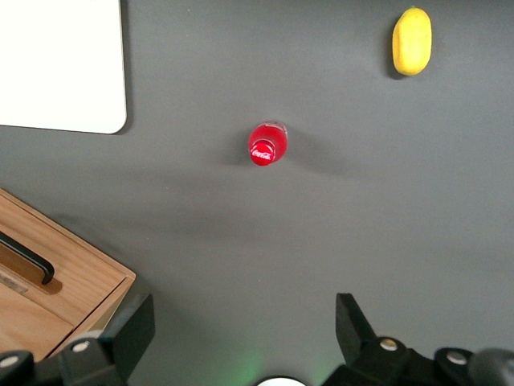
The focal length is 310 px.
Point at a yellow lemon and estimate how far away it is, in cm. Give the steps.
Position in the image: (413, 28)
Edge pixels: (393, 41), (430, 41)
Apparent size = 430 - 393 = 37 px
Actual size: about 4.8 cm
Depth = focal length * actual size / apparent size = 310 * 4.8 / 37 = 40.2 cm
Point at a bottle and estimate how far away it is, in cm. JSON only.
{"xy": [268, 137], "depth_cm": 35.8}
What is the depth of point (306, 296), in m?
0.59
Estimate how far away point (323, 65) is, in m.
0.47
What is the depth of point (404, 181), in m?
0.52
